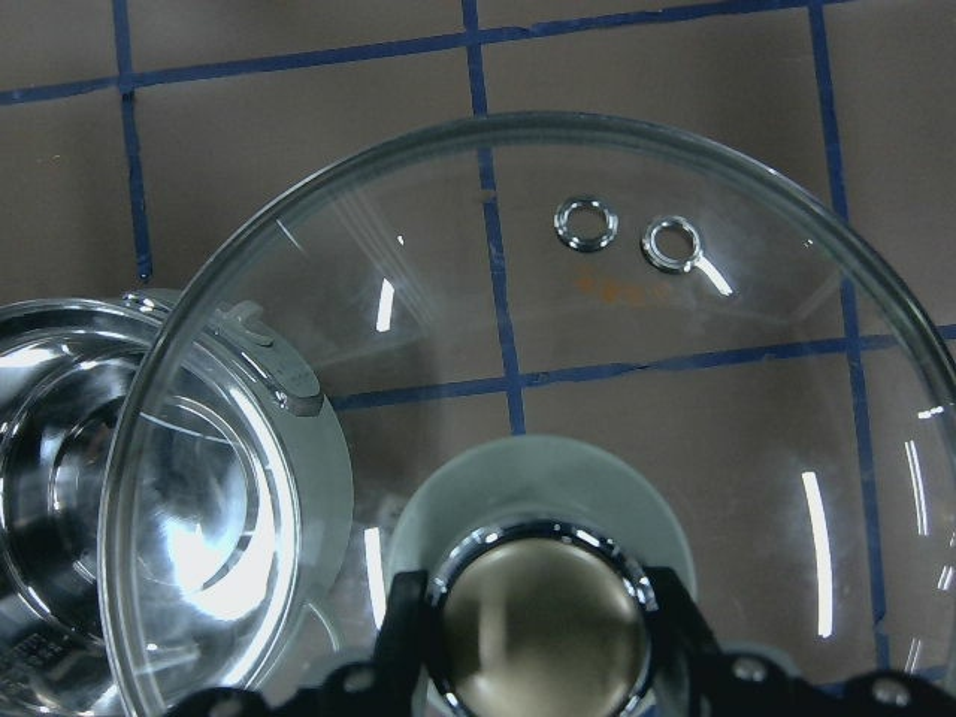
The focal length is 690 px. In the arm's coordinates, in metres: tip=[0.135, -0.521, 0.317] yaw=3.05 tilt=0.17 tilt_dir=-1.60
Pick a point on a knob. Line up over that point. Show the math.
Knob: at (541, 628)
Spot straight below the gripper: (532, 608)
Gap right in the picture ~ 0.001 m
Gap up in the picture ~ 0.004 m
Picture right, in the arm's axes = (cos(yaw), sin(yaw)) = (cos(3.05), sin(3.05)) = (-0.996, 0.091)
Picture up, in the arm's axes = (-sin(yaw), cos(yaw)) = (-0.091, -0.996)
Move = gap right * picture right + gap up * picture up = 0.001 * (-0.996, 0.091) + 0.004 * (-0.091, -0.996) = (-0.001, -0.004) m
Goal = tip + move = (0.135, -0.521) + (-0.001, -0.004) = (0.134, -0.525) m
Distance to move = sqrt((-0.001)**2 + (-0.004)**2) = 0.004 m
Already lined up (within 0.02 m)? 0.004 < 0.02, so yes
